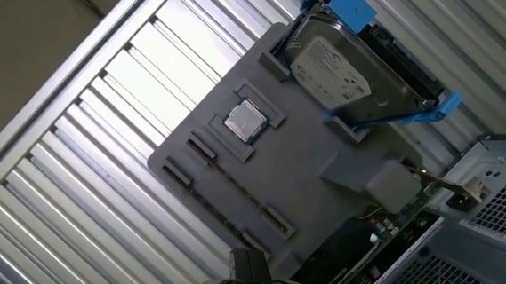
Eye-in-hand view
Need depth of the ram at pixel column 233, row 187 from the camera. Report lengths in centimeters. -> It's about 36.7 cm away.
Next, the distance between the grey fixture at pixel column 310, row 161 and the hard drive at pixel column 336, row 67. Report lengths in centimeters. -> Just about 12.5 cm.
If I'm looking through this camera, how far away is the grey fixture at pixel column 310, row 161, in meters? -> I'd say 0.367 m.
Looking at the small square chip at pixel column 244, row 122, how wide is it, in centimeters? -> Close to 3.5 cm.
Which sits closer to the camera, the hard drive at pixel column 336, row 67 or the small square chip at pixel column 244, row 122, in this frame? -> The hard drive, it seems.
